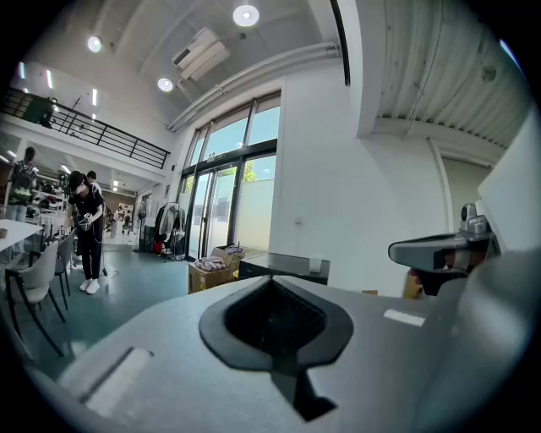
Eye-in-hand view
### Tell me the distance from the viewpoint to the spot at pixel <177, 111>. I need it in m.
About 3.59 m

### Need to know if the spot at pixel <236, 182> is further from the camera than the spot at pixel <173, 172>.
Nope

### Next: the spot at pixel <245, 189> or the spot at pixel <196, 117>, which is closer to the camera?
The spot at pixel <245, 189>

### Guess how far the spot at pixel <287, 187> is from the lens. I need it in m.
About 1.74 m

